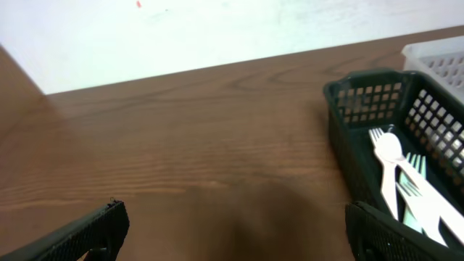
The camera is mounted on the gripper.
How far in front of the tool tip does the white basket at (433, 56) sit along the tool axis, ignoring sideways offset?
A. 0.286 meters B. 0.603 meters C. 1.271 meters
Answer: A
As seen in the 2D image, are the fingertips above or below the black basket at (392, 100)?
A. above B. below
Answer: B
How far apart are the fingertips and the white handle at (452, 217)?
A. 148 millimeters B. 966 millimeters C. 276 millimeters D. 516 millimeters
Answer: C
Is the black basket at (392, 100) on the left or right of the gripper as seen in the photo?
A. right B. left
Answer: A
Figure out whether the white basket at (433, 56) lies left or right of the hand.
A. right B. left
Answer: A
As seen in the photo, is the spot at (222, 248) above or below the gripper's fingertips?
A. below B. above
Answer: A
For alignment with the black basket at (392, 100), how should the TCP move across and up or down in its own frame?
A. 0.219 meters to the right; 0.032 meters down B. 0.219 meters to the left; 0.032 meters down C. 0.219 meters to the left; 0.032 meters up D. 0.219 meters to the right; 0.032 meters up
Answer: A
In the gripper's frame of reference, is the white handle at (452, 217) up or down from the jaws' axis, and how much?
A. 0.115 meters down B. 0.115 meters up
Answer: A
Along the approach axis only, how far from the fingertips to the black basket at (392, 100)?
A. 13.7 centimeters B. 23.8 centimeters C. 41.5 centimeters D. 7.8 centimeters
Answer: B
